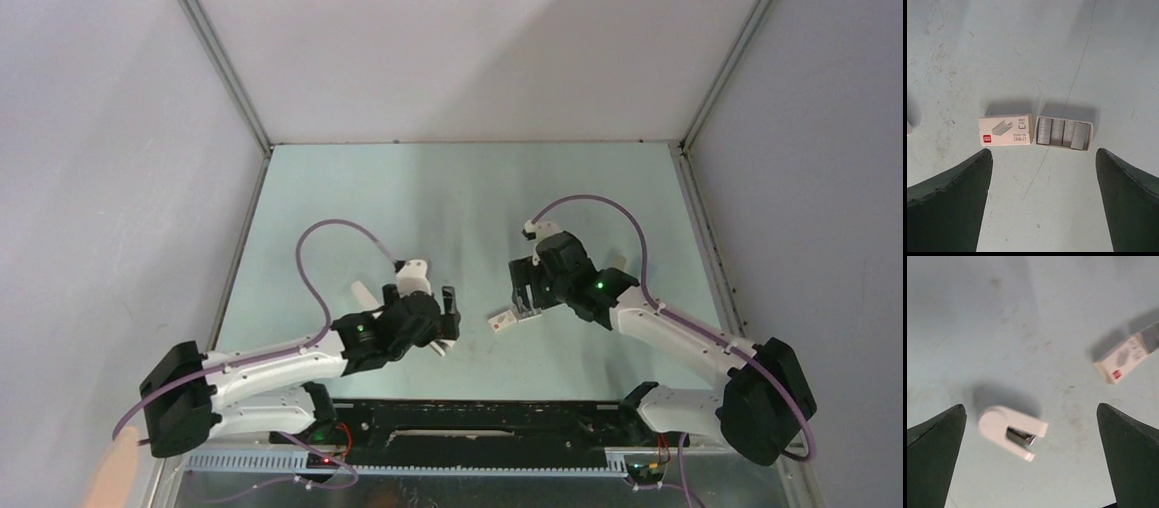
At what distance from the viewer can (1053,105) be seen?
0.779 feet

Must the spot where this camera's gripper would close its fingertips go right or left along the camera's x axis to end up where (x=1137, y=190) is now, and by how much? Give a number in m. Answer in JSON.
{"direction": "right", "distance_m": 0.031}

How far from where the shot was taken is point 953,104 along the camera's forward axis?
10.21 inches

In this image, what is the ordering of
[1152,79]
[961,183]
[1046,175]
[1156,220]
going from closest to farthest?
[1156,220] < [961,183] < [1152,79] < [1046,175]

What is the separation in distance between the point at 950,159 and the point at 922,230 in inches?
8.41

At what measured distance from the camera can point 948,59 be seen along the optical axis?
0.828 feet

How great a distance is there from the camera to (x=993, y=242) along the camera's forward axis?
278 mm

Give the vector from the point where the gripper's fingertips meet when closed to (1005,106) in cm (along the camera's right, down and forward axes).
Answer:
(-3.6, -3.9, 9.9)

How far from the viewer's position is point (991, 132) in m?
0.238

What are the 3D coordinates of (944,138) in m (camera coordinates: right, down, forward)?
(-0.103, 0.014, 0.268)

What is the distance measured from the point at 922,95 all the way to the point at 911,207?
230 mm

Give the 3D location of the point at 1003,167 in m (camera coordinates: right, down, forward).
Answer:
(-0.034, 0.047, 0.260)

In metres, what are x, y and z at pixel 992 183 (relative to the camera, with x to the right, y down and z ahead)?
(-0.047, 0.066, 0.266)

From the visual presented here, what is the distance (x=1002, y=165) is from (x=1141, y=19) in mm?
207

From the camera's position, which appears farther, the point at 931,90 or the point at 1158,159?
the point at 931,90

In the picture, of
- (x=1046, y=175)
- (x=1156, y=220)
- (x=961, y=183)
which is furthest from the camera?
(x=1046, y=175)

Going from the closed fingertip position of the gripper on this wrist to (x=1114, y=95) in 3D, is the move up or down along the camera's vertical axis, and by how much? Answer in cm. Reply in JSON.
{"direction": "up", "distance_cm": 4.9}

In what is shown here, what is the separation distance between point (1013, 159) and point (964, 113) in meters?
0.076

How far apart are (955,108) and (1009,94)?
0.065m

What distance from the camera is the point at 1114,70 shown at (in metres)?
0.221

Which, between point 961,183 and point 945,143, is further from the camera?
point 945,143

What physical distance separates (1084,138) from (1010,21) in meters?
0.141

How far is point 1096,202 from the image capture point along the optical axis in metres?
0.245

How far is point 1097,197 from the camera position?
0.244m

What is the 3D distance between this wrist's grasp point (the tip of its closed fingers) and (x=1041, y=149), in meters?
0.099

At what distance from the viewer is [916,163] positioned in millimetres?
281

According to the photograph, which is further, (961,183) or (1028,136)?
(1028,136)
